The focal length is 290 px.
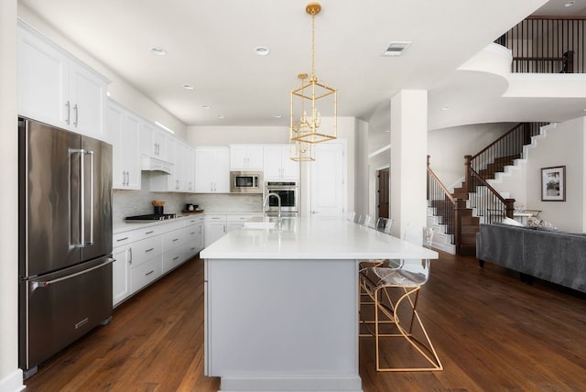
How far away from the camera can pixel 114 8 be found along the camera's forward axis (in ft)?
8.16

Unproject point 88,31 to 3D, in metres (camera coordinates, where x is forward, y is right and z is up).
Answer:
(2.85, -2.01, 1.61)

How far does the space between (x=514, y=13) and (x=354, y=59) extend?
4.87 feet

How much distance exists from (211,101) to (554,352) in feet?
17.0

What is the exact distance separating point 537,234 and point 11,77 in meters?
5.48

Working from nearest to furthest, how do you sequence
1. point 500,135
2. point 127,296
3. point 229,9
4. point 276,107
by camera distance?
point 229,9 → point 127,296 → point 276,107 → point 500,135

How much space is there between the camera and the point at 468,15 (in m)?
2.58

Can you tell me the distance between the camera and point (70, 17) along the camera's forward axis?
2.64m

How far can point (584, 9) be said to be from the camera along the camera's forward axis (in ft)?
21.4

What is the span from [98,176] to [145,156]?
1.71 metres

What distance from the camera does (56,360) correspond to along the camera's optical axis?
2.15m

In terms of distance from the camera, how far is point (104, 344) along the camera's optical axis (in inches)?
93.7

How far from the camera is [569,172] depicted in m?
6.36

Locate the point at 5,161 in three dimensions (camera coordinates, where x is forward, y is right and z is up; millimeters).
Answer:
(1753, -1733, 207)

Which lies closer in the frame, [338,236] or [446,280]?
[338,236]

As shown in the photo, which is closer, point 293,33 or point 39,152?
point 39,152

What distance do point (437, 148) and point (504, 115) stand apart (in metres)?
2.79

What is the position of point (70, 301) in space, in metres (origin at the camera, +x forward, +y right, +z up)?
(2.23, -1.70, -0.81)

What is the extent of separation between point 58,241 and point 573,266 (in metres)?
5.09

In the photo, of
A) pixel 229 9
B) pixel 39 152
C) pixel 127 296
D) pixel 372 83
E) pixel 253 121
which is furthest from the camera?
pixel 253 121

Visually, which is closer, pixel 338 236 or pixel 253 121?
pixel 338 236

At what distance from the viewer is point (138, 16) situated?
2594 millimetres

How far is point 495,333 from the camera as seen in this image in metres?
2.57
